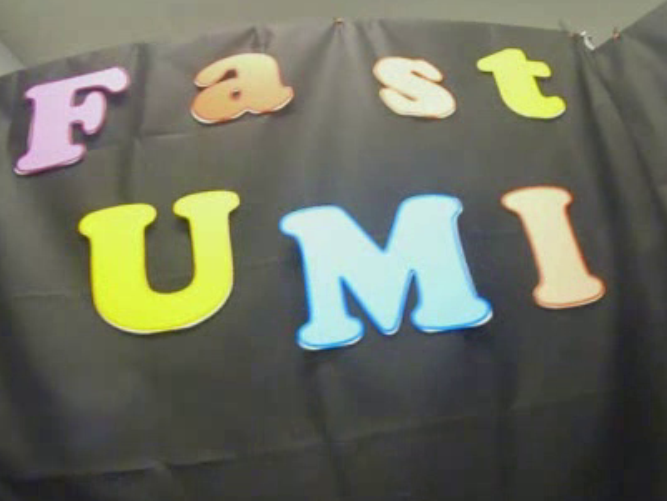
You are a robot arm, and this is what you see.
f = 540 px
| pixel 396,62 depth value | 54.9 in |
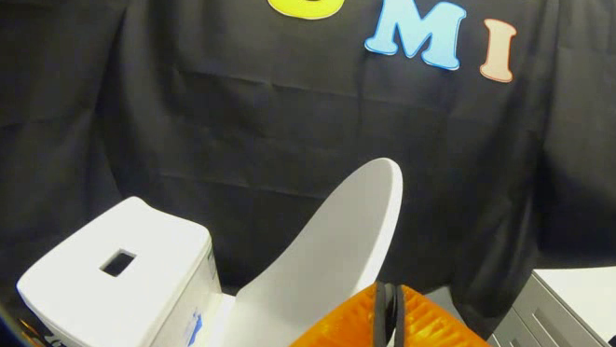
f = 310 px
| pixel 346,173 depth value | 41.3 in |
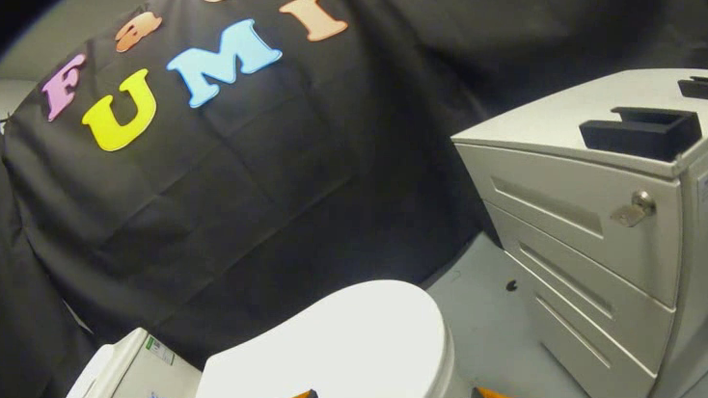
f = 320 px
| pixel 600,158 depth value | 6.1 in |
